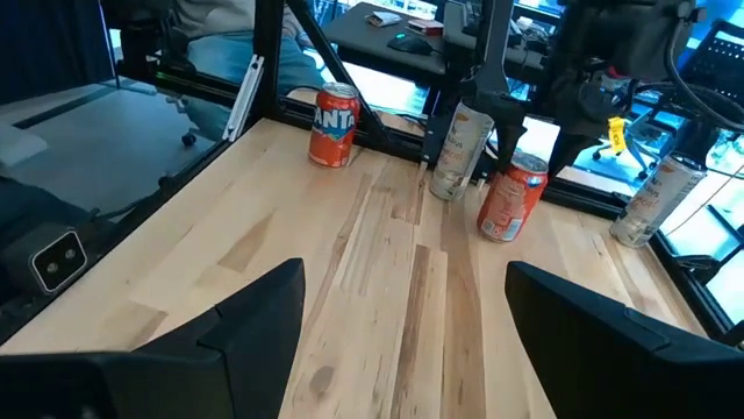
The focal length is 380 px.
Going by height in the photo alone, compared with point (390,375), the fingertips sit higher.
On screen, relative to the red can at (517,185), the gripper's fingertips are lower.
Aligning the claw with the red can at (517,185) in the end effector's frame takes 17 cm right and 9 cm down.
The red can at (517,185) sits 42 cm from the gripper's fingertips.
